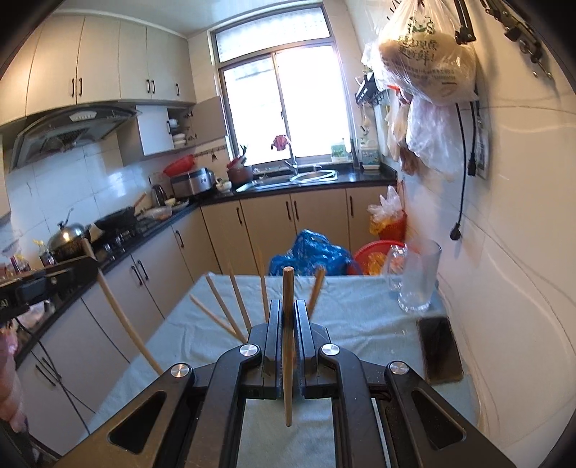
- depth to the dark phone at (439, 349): 12.3 inches.
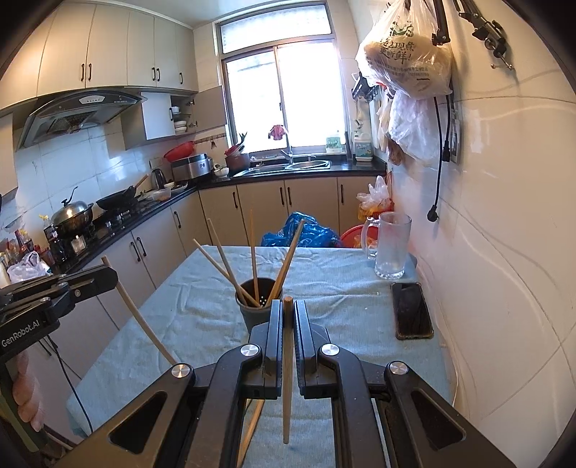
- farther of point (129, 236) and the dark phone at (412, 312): Point (129, 236).
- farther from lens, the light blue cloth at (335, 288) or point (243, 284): The light blue cloth at (335, 288).
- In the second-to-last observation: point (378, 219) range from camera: 44.8 inches.
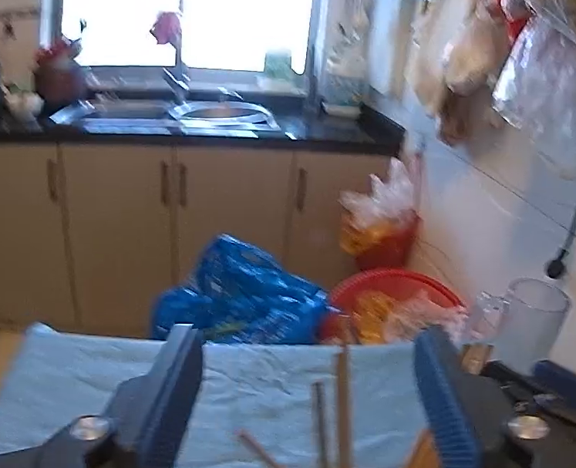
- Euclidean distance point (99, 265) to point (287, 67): 42.9 inches.
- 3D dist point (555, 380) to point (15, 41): 82.5 inches.
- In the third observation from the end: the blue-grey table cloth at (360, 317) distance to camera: 17.8 inches.
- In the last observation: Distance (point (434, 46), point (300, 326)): 29.4 inches.
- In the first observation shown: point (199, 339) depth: 18.1 inches.
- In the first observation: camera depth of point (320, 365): 3.0 inches.
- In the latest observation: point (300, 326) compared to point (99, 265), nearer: Point (300, 326).
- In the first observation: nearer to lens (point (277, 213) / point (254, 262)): Point (277, 213).
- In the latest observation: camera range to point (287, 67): 74.6 inches.
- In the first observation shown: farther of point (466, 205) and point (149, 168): Point (149, 168).
